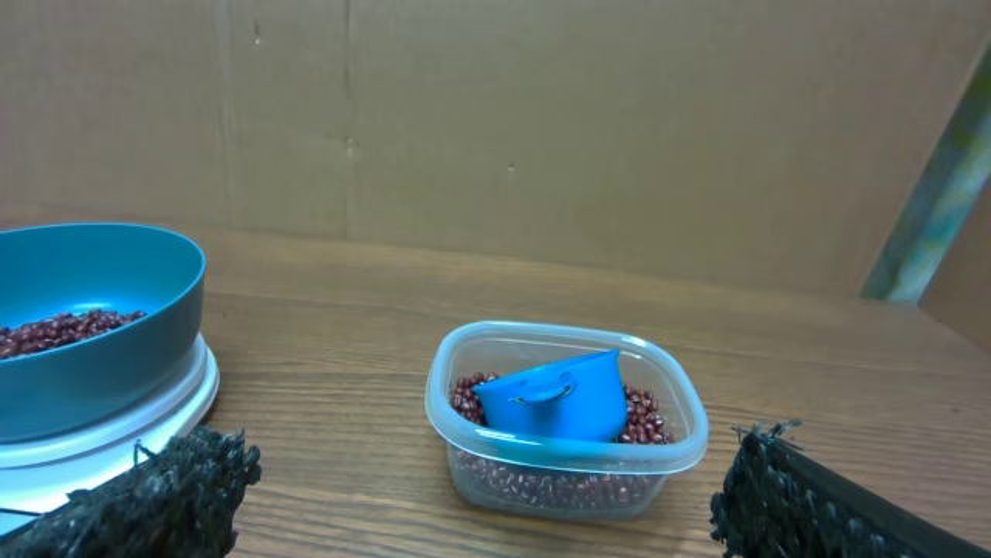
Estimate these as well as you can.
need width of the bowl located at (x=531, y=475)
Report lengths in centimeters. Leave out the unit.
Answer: 15.1
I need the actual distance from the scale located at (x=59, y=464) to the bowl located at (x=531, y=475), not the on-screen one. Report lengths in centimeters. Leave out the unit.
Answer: 25.2
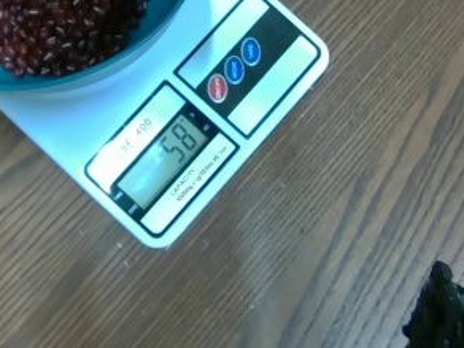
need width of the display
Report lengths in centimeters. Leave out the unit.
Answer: 2.1
